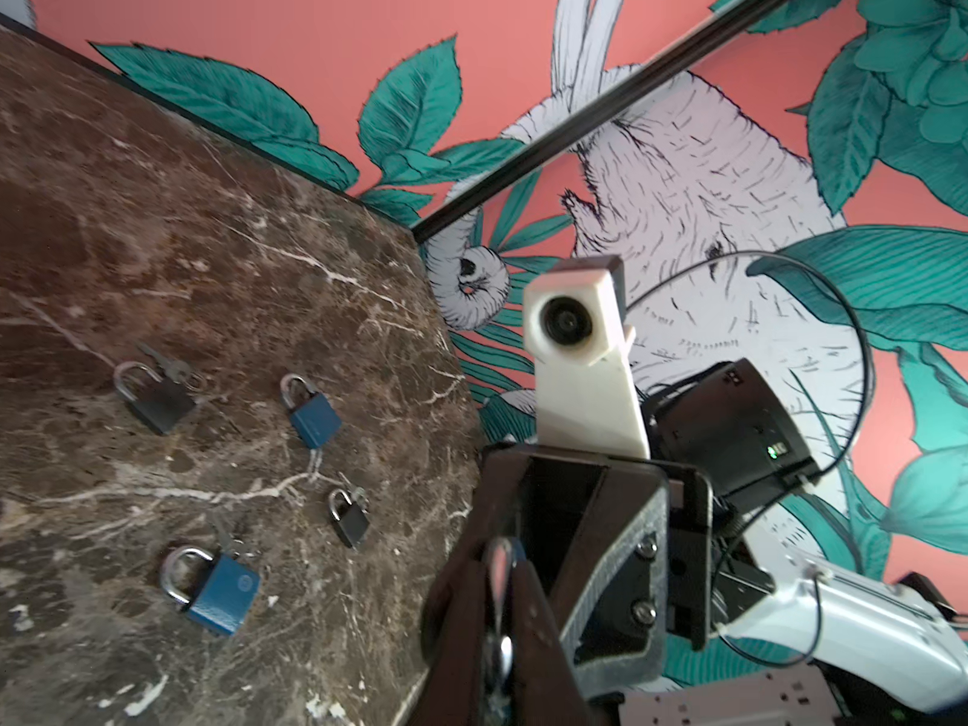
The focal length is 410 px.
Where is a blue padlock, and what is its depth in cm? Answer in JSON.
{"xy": [218, 608], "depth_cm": 27.0}
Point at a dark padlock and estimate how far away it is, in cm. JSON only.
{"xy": [162, 404], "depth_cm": 29.2}
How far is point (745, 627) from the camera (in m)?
0.254
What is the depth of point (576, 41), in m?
0.610
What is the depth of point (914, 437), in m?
0.582
